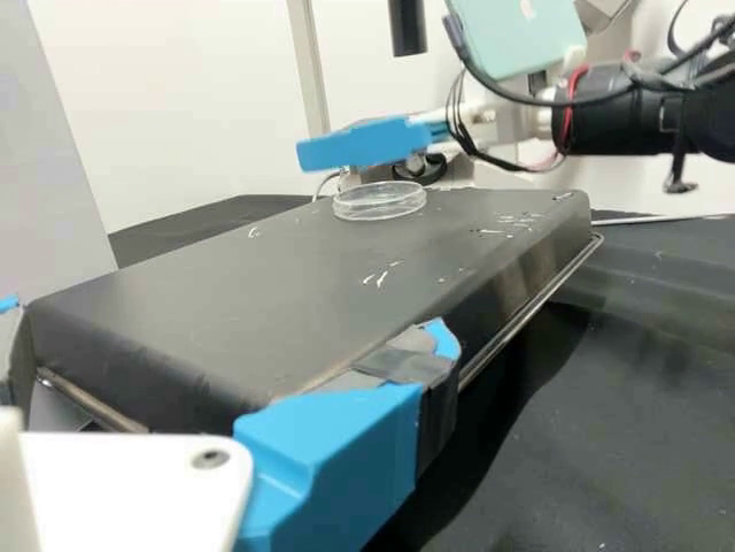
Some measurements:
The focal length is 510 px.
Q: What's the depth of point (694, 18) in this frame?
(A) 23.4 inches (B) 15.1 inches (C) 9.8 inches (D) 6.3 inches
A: A
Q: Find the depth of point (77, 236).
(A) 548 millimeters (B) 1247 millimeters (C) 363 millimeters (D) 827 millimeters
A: C
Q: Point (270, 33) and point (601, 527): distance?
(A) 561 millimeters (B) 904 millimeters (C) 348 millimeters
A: B
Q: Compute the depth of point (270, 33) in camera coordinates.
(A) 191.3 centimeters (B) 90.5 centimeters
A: B
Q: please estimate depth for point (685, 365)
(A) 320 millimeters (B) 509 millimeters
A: A
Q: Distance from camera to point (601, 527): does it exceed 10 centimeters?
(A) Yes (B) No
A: A
